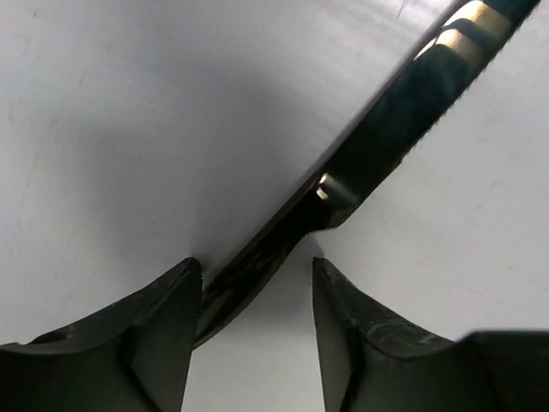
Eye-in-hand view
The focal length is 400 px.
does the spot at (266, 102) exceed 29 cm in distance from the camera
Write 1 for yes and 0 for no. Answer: 0
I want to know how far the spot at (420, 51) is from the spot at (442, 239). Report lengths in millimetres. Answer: Roughly 67 mm.
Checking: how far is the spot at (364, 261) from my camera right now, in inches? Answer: Roughly 5.8 in.
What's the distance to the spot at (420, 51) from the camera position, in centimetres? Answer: Roughly 11.0 cm.
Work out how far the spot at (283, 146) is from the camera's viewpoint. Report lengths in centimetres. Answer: Roughly 12.5 cm.
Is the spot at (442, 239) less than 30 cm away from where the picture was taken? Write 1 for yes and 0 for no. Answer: 1
